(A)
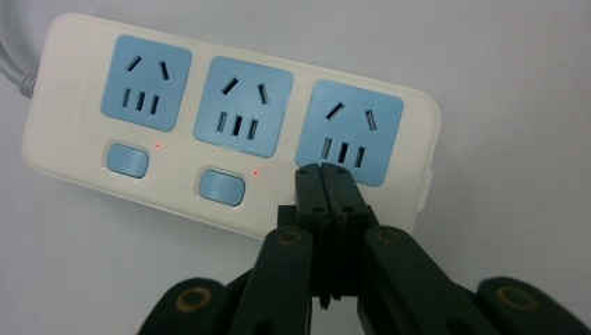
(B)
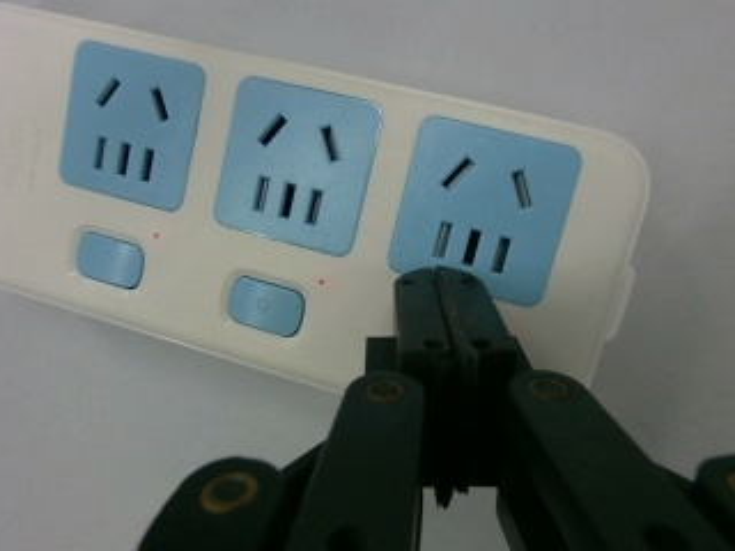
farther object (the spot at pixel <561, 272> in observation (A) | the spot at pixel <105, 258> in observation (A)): the spot at pixel <105, 258> in observation (A)
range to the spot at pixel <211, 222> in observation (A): 12.1 centimetres
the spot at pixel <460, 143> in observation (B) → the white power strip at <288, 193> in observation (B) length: 4.0 centimetres
